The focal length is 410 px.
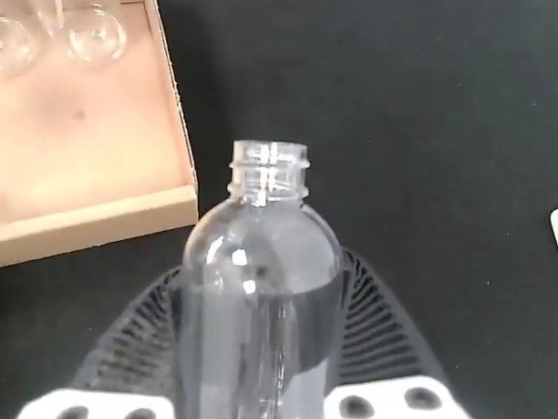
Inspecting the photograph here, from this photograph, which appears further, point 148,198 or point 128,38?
point 128,38

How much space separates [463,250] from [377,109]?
10.0 cm

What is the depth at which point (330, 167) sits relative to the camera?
24.7 centimetres

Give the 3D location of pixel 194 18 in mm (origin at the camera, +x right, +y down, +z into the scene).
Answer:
(-52, -117, 254)

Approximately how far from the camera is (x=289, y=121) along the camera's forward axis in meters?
0.249

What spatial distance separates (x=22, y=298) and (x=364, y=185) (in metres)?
0.194

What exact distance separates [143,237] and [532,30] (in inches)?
11.61

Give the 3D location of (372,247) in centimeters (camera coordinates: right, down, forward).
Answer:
(5.5, 2.2, 24.1)

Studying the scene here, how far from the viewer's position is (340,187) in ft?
0.806

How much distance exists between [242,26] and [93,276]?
0.171 meters

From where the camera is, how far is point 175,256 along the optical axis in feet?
0.736

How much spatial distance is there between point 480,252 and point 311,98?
0.455ft

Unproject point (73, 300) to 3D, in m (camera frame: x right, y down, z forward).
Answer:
(-0.105, 0.047, 0.213)

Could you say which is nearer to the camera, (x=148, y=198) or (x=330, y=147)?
(x=148, y=198)

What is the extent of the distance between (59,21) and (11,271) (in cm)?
13.5

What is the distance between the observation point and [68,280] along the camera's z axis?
0.706 ft

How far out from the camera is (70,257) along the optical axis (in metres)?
0.217

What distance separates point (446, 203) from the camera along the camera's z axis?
25.3 centimetres

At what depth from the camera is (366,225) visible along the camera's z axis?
0.243m

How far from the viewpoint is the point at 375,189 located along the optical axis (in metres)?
0.249
